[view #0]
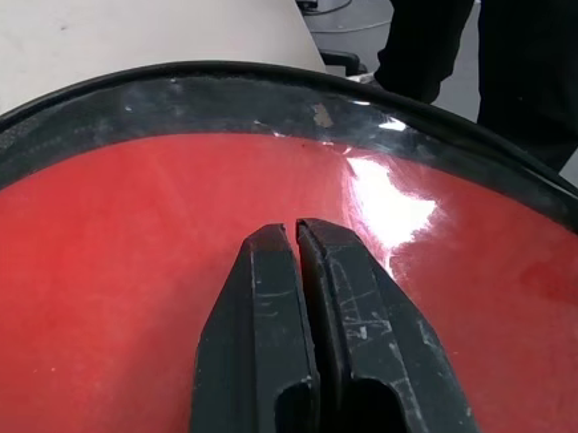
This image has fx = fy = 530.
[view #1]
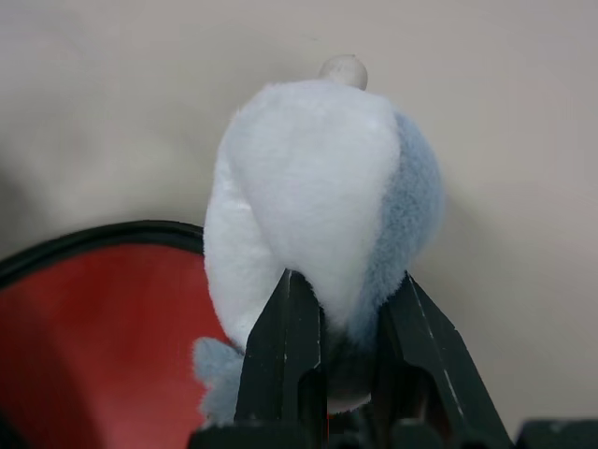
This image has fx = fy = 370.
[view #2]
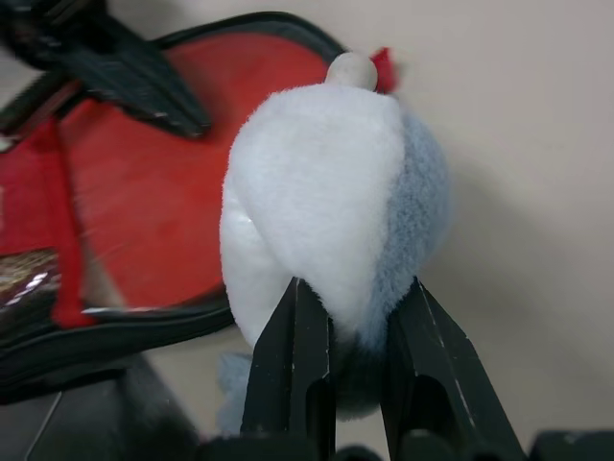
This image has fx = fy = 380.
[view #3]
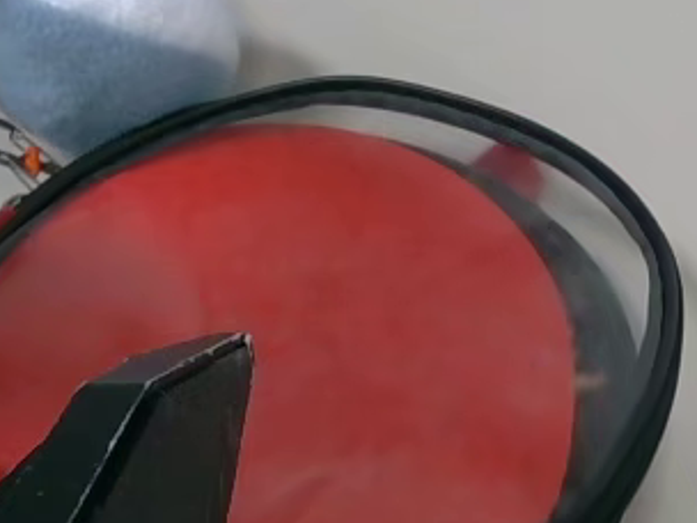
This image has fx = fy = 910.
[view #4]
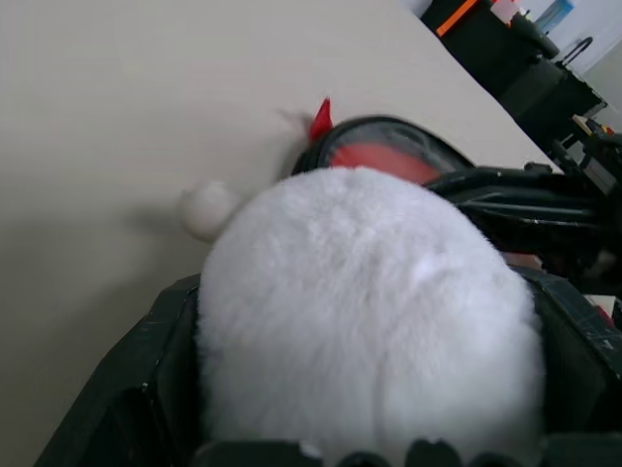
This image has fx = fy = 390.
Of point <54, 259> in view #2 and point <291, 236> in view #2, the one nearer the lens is point <291, 236> in view #2.
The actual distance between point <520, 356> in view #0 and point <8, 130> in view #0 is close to 0.126 m.
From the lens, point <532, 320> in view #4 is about 0.075 m away.
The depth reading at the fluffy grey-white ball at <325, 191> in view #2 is 0.070 m.
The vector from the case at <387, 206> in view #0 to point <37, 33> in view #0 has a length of 0.153 m.
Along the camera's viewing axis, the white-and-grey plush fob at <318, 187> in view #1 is 0.067 m out.
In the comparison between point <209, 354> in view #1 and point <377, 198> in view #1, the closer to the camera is point <377, 198> in view #1.
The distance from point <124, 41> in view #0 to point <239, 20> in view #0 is 0.048 m.
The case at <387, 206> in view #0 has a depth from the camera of 0.129 m.
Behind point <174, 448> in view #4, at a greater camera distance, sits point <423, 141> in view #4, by 0.173 m.
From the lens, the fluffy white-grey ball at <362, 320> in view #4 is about 0.066 m away.
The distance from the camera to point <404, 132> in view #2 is 0.072 m.
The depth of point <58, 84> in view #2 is 0.188 m.
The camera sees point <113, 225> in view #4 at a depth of 0.116 m.
